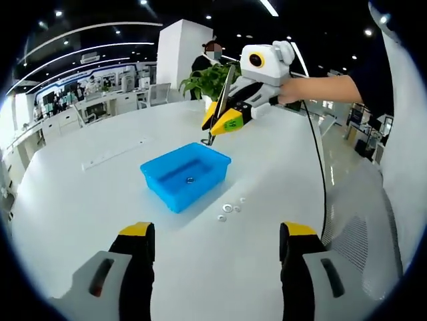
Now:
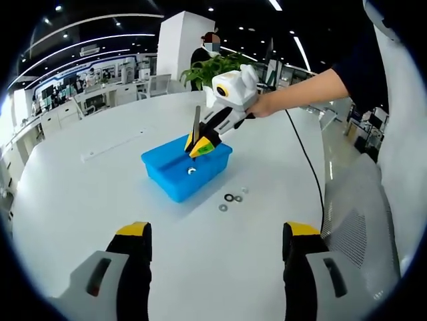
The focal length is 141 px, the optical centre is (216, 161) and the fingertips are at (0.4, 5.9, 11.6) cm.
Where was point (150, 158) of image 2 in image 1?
[149, 169]
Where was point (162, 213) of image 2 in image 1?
[161, 222]
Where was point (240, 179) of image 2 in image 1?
[239, 189]
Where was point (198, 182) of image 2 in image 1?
[197, 192]
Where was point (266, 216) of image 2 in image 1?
[266, 224]
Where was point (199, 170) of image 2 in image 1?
[198, 180]
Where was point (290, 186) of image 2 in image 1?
[291, 193]
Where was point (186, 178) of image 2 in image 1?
[185, 188]
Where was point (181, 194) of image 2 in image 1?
[180, 204]
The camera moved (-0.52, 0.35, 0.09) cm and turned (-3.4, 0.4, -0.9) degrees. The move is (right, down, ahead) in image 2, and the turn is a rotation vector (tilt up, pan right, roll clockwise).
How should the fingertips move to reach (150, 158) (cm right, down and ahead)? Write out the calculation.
Match in image 1: (149, 169)
Lens distortion: small
Corrected for the turn = (149, 169) rotated by (3.4, -0.4, 0.9) degrees = (148, 160)
Shift in x = 148 - 150 = -2 px, too small to triangulate
Depth by eye: about 27.9 cm
Right of the camera: about -14.1 cm
Down from the camera: about -0.5 cm
From the fingertips = (right, down, depth) - fingertips = (-14.1, -0.5, 27.9) - (0.4, 5.9, 11.6) = (-14.5, -6.4, 16.3) cm
Between the fingers? no
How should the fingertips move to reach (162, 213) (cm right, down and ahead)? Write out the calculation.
Match in image 1: (161, 222)
Lens distortion: too large to triangulate
Depth by eye: about 21.9 cm
Right of the camera: about -9.3 cm
Down from the camera: about 9.0 cm
From the fingertips = (right, down, depth) - fingertips = (-9.3, 9.0, 21.9) - (0.4, 5.9, 11.6) = (-9.7, 3.1, 10.3) cm
Between the fingers? no
